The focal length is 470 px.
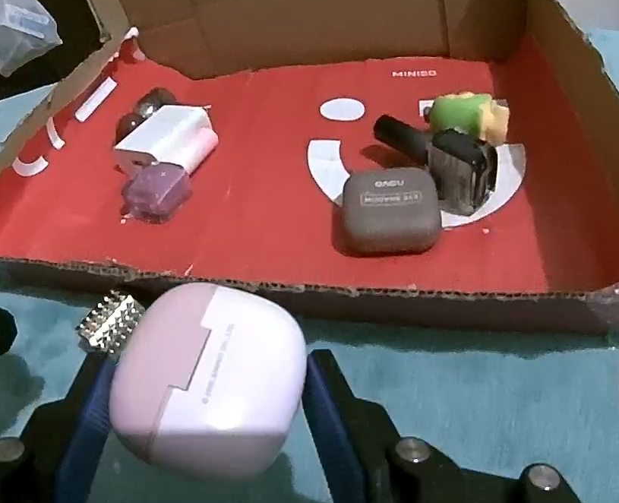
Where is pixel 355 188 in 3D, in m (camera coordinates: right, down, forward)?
(0.023, -0.031, 0.232)

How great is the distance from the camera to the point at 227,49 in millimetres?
383

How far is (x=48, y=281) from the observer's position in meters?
0.230

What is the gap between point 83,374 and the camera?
9.6cm

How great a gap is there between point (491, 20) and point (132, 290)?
12.76 inches

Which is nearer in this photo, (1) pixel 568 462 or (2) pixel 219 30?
(1) pixel 568 462

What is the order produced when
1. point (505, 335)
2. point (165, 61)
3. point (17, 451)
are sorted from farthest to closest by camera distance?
point (165, 61) > point (505, 335) > point (17, 451)

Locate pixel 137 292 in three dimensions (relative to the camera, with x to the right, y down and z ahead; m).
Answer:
(-0.080, 0.019, 0.207)

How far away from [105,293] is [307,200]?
12.2 cm

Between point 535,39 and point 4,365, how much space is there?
41.7 centimetres

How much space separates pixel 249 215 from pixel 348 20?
7.86 inches

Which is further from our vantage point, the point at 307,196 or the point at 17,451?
the point at 307,196

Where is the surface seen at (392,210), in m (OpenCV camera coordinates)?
(0.040, -0.019, 0.219)

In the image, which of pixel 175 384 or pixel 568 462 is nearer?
pixel 175 384

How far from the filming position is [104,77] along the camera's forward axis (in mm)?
347

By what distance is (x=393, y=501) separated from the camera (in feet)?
0.236

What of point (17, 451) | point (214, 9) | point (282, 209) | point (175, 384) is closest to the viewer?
point (17, 451)

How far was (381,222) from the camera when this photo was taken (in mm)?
216

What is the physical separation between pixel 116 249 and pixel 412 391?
0.605ft

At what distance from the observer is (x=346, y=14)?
34.2 centimetres

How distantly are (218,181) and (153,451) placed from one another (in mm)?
213

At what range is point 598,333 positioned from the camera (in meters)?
0.173

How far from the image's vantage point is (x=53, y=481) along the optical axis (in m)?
0.063
